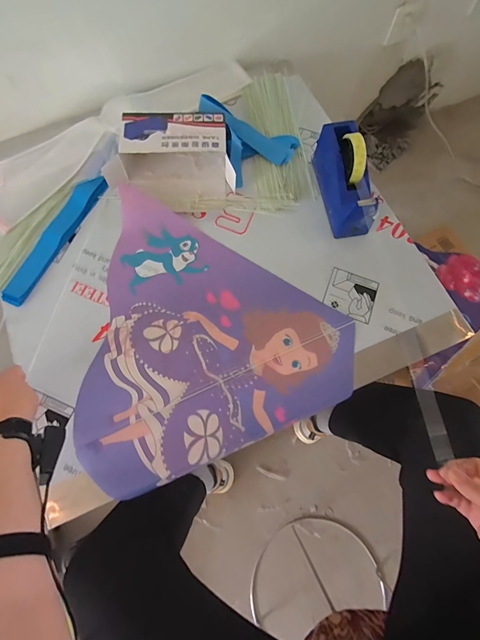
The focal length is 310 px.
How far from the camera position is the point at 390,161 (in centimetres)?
119.1

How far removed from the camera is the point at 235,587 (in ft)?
2.721

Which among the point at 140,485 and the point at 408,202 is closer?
the point at 140,485

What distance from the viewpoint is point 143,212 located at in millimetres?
639

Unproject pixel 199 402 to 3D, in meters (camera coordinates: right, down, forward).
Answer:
(-0.069, 0.141, 0.536)

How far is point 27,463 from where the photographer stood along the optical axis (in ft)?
1.230

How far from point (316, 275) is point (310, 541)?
72.3 centimetres

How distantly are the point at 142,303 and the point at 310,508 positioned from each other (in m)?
0.730

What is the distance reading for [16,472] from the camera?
0.349 metres

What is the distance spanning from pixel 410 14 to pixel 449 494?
1143 mm

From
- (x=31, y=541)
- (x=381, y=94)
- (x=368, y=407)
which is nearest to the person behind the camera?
(x=31, y=541)

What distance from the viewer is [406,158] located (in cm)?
115.9

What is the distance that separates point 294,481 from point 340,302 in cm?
57.6

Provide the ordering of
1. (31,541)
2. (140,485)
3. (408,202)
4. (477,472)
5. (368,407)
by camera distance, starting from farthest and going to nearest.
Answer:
(408,202) → (368,407) → (140,485) → (477,472) → (31,541)

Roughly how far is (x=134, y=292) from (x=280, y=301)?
10.95 inches

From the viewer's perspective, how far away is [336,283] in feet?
1.982

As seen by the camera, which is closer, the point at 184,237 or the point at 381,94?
the point at 184,237

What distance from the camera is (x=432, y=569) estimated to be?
483 millimetres

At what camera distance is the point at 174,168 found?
69.3 cm

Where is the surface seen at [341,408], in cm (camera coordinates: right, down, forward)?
(25.9, 22.4, 79.9)

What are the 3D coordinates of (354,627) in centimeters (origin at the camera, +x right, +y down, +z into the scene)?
(16.8, 45.2, 46.1)

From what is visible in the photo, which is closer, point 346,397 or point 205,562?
point 346,397

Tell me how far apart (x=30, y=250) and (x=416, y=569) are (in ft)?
2.877
